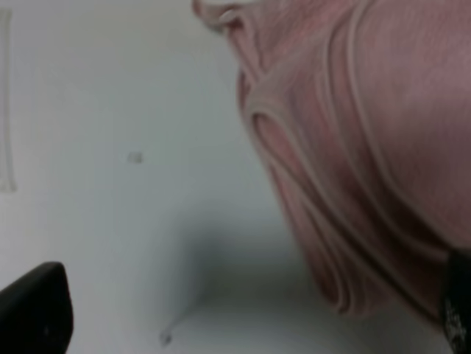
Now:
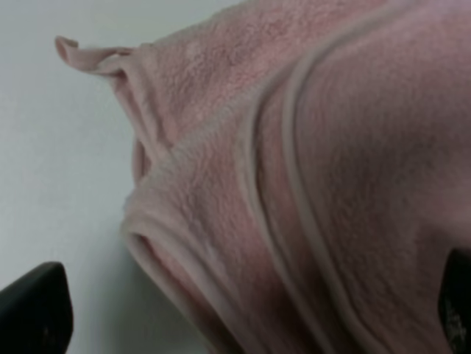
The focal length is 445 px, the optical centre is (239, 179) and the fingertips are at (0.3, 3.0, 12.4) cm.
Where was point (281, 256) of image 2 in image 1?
[343, 138]
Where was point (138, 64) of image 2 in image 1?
[250, 12]
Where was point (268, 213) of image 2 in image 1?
[336, 107]
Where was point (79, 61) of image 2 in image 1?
[208, 14]
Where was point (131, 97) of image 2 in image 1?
[237, 42]
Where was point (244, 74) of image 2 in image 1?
[314, 23]
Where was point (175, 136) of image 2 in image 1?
[269, 65]
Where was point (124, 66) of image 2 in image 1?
[240, 14]
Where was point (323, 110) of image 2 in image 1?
[372, 38]
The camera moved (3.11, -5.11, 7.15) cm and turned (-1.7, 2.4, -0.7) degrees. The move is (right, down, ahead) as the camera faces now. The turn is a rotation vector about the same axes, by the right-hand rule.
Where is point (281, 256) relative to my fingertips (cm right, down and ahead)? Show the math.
Match in image 1: (343, 138)
Lens distortion: small
With the camera's turn undone = (343, 138) rotated by (1.7, -2.4, 0.7) degrees = (324, 126)
Disparity in y = 126 - 256 = -130 px
Pixels from centre = 126 - 179 = -53 px
Depth = (focal length * move down - pixels from centre * move ahead) / disparity = (445 * (-5.11) - (-53) * 7.15) / (-130) = (-2273.95 - (-378.95)) / (-130) = -1895 / (-130) = 14.6 cm
Right of the camera = (x - centre x) * depth / focal length = (281 - 239) * 14.6 / 445 = 1.4 cm
Down from the camera = (y - centre y) * depth / focal length = (256 - 179) * 14.6 / 445 = 2.5 cm
Offset = (right, down, depth) - fingertips = (1.4, 2.5, 14.6) - (0.3, 3.0, 12.4) = (1.1, -0.5, 2.2) cm
Would closing now pinch that exact spot? no
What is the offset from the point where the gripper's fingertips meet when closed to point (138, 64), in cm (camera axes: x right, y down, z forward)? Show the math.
Match in image 1: (250, 12)
Lens distortion: small
With the camera's turn undone = (250, 12) rotated by (1.7, -2.4, 0.7) degrees = (234, -3)
Disparity in x = 234 - 138 = 96 px
Pixels from centre = 234 - 239 = -5 px
Depth = (focal length * move right - pixels from centre * move ahead) / disparity = (445 * 3.11 - (-5) * 7.15) / 96 = (1383.95 - (-35.75)) / 96 = 1419.7 / 96 = 14.8 cm
Right of the camera = (x - centre x) * depth / focal length = (138 - 239) * 14.8 / 445 = -3.4 cm
Down from the camera = (y - centre y) * depth / focal length = (64 - 179) * 14.8 / 445 = -3.8 cm
Offset = (right, down, depth) - fingertips = (-3.4, -3.8, 14.8) - (0.3, 3.0, 12.4) = (-3.7, -6.8, 2.4) cm
Would closing now pinch that exact spot? no
